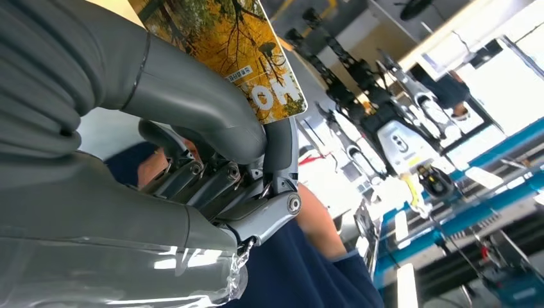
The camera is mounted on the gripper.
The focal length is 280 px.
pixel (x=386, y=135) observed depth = 1.92 m
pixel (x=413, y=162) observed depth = 1.84 m
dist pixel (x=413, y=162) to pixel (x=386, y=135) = 0.25 m
